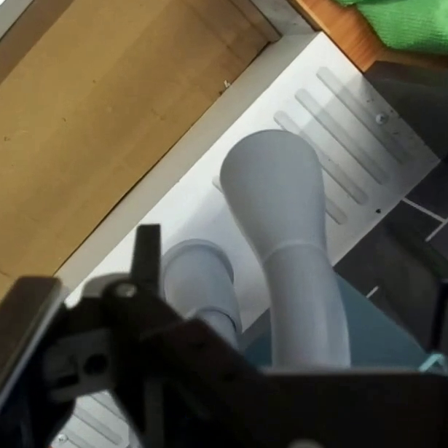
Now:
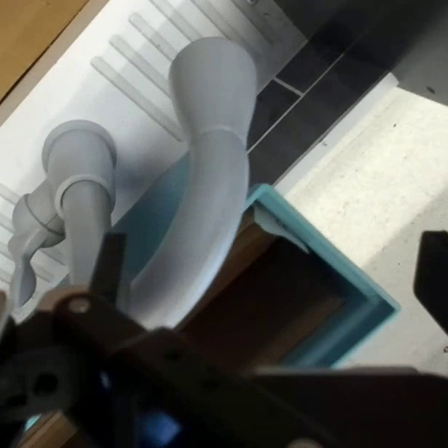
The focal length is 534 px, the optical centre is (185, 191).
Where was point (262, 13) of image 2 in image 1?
[391, 132]
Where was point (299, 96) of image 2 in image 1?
[439, 222]
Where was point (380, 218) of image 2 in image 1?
out of view
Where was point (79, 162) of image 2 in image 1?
[203, 289]
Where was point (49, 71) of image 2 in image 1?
[171, 189]
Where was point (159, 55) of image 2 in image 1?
hidden
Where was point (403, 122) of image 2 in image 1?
out of view
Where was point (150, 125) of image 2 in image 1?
hidden
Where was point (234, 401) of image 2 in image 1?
on the gripper
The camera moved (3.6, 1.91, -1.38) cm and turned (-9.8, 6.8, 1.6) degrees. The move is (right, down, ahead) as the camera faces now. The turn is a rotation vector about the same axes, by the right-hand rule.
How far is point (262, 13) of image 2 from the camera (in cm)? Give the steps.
Match in image 1: (391, 132)
Lens distortion: small
Corrected for the turn = (391, 132) rotated by (9.8, -6.8, -1.6) degrees = (324, 36)
Shift in x = 324 − 262 = 62 px
Pixels from centre = 324 − 185 = 139 px
Depth = (focal length × move right − pixels from centre × move ahead) / shift = (534 × 3.6 − 139 × (-1.38)) / 62 = (1922.4 − (-191.82)) / 62 = 2114.22 / 62 = 34.1 cm
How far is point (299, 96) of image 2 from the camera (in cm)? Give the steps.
Match in image 1: (439, 222)
Lens distortion: small
Corrected for the turn = (439, 222) rotated by (9.8, -6.8, -1.6) degrees = (366, 125)
Shift in x = 366 − 299 = 67 px
Pixels from centre = 366 − 185 = 181 px
Depth = (focal length × move right − pixels from centre × move ahead) / shift = (534 × 3.6 − 181 × (-1.38)) / 67 = (1922.4 − (-249.78)) / 67 = 2172.18 / 67 = 32.4 cm
